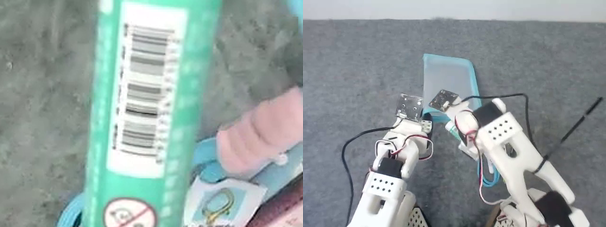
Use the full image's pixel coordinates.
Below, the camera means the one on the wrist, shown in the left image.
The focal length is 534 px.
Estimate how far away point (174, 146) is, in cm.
10.1
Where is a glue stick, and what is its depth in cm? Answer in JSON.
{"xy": [153, 84], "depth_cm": 9.4}
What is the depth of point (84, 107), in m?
0.193
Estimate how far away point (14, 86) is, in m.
0.190
